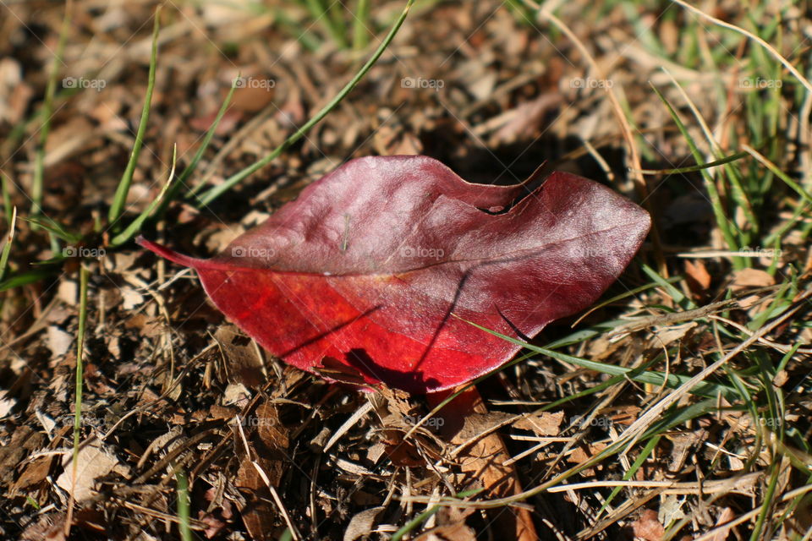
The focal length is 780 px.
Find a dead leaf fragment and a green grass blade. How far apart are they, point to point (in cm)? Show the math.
Dead leaf fragment: at (86, 470), depth ≈ 11.0 cm
Green grass blade: at (619, 371), depth ≈ 11.0 cm
Offset in the image plane ≈ 7.6 cm
Depth offset = 11.0 − 11.0 = 0.0 cm
Distance = √(offset in the image plane² + depth offset²) = √(7.6² + 0.0²) = 7.6 cm
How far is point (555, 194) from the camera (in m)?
0.108
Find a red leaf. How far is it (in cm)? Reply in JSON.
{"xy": [418, 270], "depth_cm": 11.0}
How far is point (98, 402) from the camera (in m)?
0.116
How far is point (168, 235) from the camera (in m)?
0.136
